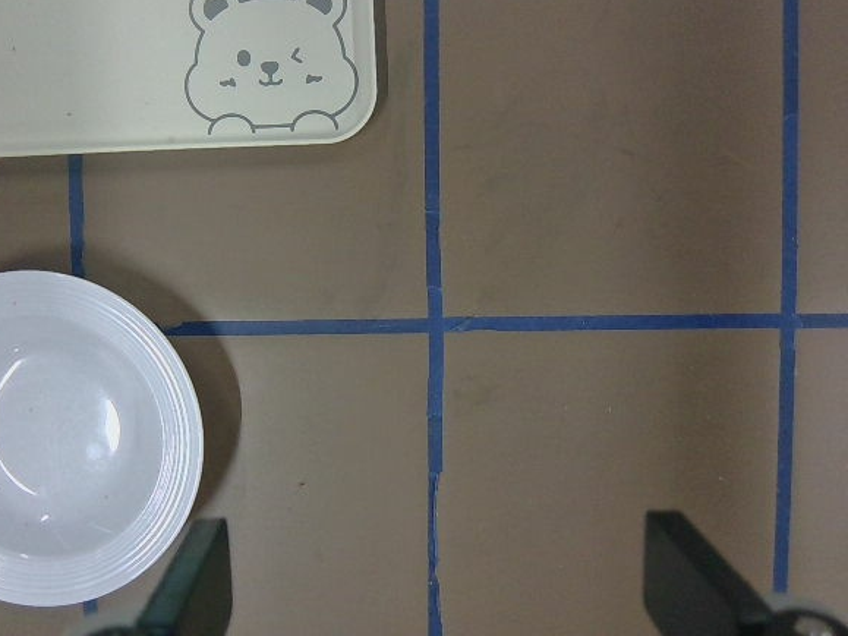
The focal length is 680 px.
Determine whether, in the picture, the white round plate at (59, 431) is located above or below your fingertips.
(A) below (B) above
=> B
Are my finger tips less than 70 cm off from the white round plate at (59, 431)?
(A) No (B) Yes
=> B
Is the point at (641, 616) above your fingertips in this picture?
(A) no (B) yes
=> A
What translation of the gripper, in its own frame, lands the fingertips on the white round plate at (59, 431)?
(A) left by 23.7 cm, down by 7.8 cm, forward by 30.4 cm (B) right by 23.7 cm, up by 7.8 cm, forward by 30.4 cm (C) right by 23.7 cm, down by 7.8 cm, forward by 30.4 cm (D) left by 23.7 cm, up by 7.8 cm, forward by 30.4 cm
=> A
